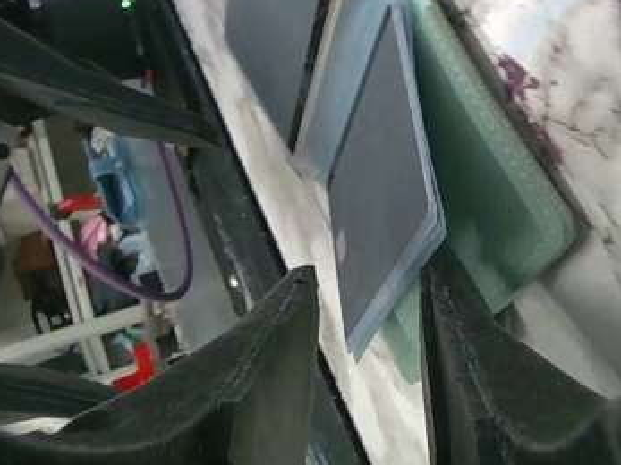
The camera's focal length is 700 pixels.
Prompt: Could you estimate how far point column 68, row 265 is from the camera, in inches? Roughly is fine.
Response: approx. 89 inches

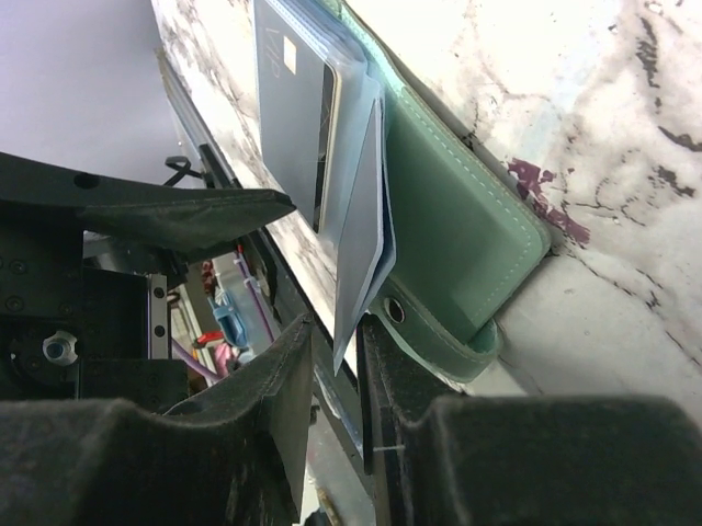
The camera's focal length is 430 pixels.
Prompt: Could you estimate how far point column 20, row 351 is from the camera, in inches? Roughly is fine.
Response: approx. 7 inches

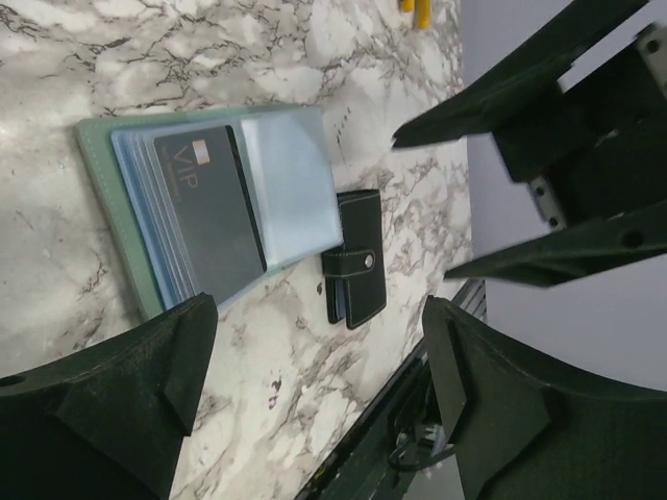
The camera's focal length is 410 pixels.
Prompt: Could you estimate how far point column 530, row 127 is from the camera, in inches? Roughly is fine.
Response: approx. 9 inches

